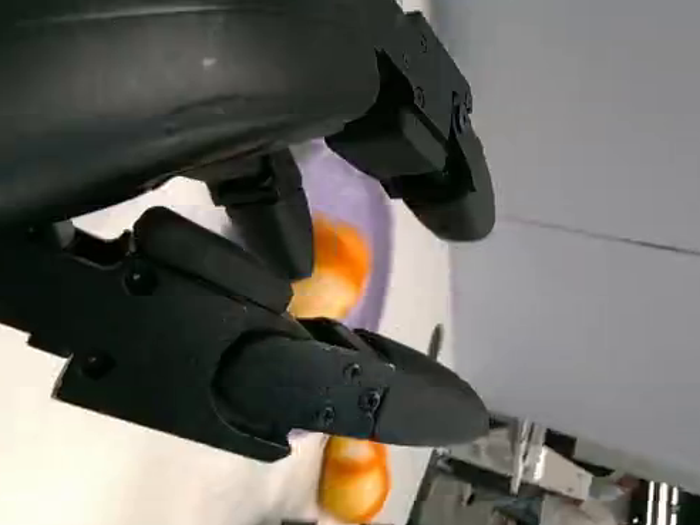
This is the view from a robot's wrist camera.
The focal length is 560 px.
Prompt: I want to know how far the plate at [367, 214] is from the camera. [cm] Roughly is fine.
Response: Around 42 cm

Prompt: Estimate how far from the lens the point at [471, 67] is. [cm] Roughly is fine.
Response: Around 53 cm

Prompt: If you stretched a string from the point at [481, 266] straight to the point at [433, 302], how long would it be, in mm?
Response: Around 73 mm

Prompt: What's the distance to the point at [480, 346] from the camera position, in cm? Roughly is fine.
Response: Around 75 cm

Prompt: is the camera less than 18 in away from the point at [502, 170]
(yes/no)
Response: No

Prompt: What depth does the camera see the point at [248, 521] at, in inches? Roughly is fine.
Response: Around 15 in

